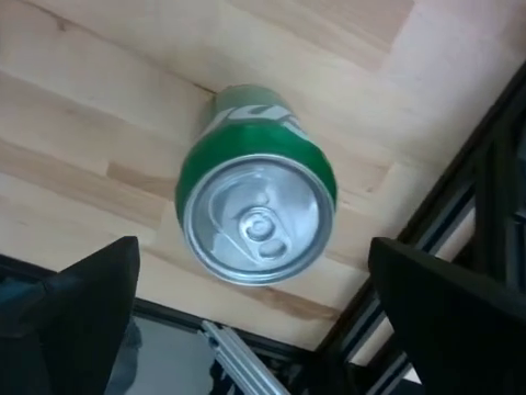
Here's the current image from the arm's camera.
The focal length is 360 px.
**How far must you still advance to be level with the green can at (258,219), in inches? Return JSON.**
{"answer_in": 0.8}

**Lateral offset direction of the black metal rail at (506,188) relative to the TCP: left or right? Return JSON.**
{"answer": "right"}

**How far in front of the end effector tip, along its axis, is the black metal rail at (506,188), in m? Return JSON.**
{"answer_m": 0.094}

